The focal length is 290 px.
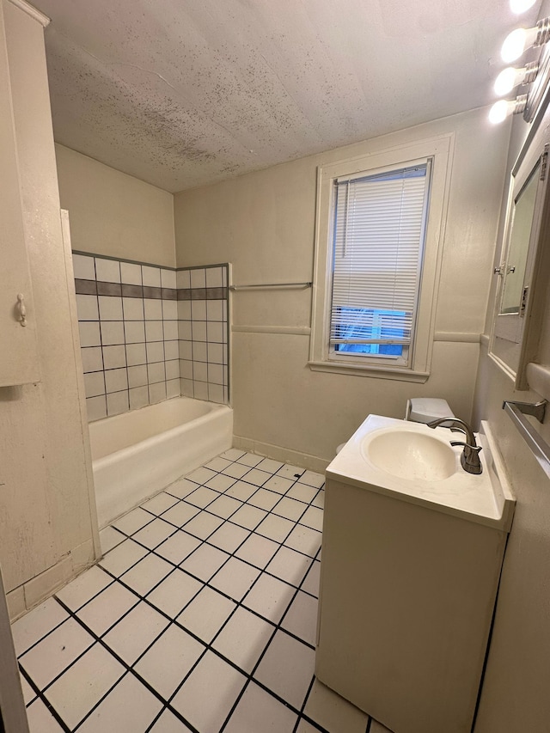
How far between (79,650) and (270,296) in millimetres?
2130

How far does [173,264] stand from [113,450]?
1730mm

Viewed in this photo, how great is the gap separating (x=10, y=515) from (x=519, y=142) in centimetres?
253

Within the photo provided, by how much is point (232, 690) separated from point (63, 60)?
8.41 ft

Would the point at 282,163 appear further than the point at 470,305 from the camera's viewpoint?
Yes

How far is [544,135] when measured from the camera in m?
0.72

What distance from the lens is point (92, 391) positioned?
2188mm

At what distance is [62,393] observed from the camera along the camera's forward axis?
1.25 m

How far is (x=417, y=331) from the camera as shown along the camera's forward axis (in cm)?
178

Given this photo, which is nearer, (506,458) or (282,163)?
(506,458)

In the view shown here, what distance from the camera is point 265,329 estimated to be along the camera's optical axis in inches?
91.2

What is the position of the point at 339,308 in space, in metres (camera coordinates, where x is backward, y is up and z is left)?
(-2.04, 0.41, -0.46)

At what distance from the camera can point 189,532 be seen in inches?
64.4

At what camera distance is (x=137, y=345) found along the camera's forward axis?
2.46m

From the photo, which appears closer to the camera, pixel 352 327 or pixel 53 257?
pixel 53 257

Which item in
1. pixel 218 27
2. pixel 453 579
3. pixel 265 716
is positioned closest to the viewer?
pixel 453 579

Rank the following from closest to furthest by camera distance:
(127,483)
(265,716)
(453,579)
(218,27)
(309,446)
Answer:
1. (453,579)
2. (265,716)
3. (218,27)
4. (127,483)
5. (309,446)

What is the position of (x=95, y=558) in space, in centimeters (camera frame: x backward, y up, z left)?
(-144, -97, 90)

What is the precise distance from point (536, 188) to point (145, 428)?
9.03ft

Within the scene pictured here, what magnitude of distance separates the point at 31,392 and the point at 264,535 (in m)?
1.34

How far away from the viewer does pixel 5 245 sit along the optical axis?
3.14 ft

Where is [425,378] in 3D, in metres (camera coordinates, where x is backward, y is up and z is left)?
(-1.79, -0.08, -0.95)

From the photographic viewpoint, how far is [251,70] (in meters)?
1.29
